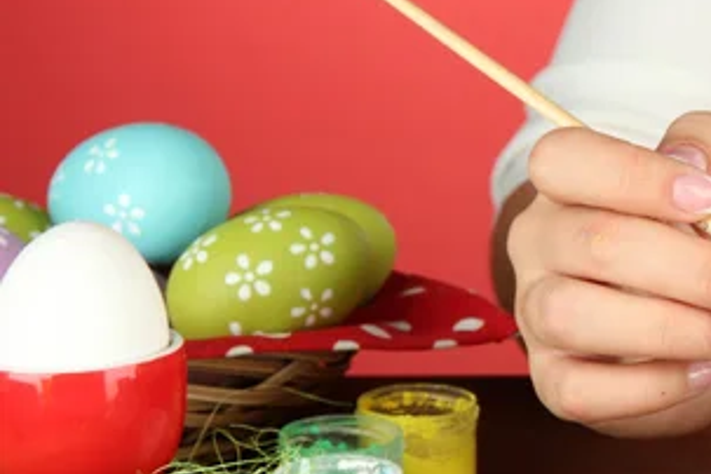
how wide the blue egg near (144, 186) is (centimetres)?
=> 4.2 centimeters
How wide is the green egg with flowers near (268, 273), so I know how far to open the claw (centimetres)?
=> 3.7 centimeters
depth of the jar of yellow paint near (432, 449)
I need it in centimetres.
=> 73.1 centimeters
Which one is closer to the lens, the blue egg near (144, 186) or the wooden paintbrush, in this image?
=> the wooden paintbrush
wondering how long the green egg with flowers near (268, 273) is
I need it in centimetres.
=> 6.1 centimeters
